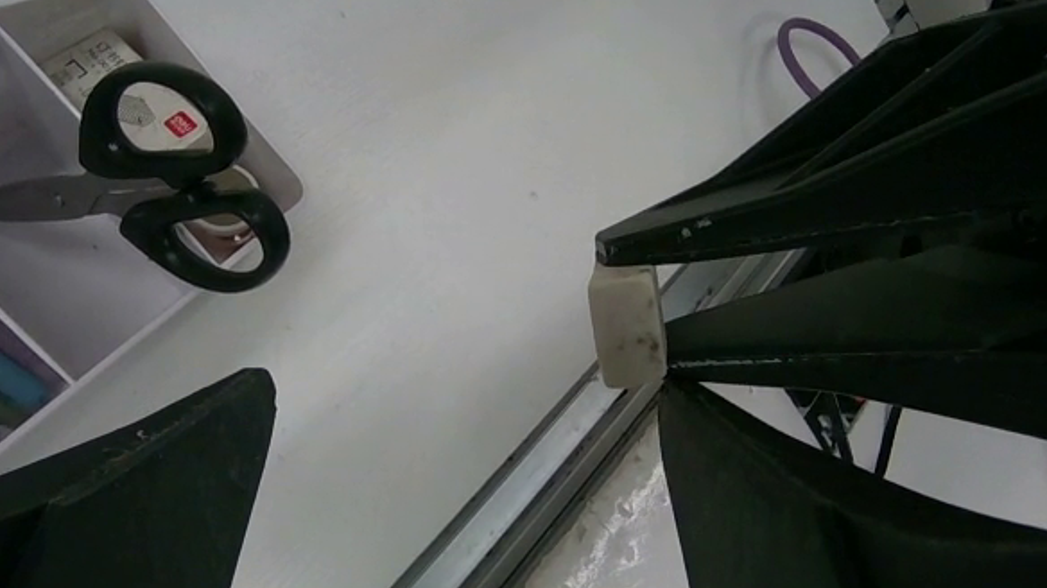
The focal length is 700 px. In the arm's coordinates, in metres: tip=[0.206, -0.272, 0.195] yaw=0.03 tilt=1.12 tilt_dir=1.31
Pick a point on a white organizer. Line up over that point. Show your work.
White organizer: at (70, 285)
Going straight down, the gripper lands at: (271, 402)
Gap right in the image ≈ -0.078 m
Gap up in the image ≈ 0.042 m
Image right, in the arm's axes = (cos(yaw), sin(yaw)) = (cos(0.03), sin(0.03)) = (1.000, 0.030)
Image up, in the arm's axes = (-sin(yaw), cos(yaw)) = (-0.030, 1.000)
Move = gap right × image right + gap up × image up = -0.078 × (1.000, 0.030) + 0.042 × (-0.030, 1.000) = (-0.079, 0.040) m
Target = tip + move = (0.206, -0.272) + (-0.079, 0.040) = (0.127, -0.232) m
Length of the move = √((-0.079)² + 0.040²) = 0.089 m
Lined up to begin with (within 0.02 m)? 0.089 ≥ 0.02, so no
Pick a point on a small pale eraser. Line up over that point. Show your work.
Small pale eraser: at (624, 294)
Going straight down, the gripper lands at: (271, 402)
Gap right in the image ≈ 0.012 m
Gap up in the image ≈ 0.015 m
Image right, in the arm's axes = (cos(yaw), sin(yaw)) = (cos(0.03), sin(0.03)) = (1.000, 0.030)
Image up, in the arm's axes = (-sin(yaw), cos(yaw)) = (-0.030, 1.000)
Move = gap right × image right + gap up × image up = 0.012 × (1.000, 0.030) + 0.015 × (-0.030, 1.000) = (0.012, 0.015) m
Target = tip + move = (0.206, -0.272) + (0.012, 0.015) = (0.218, -0.257) m
Length of the move = √(0.012² + 0.015²) = 0.019 m
Lined up to begin with (within 0.02 m)? 0.019 < 0.02, so yes
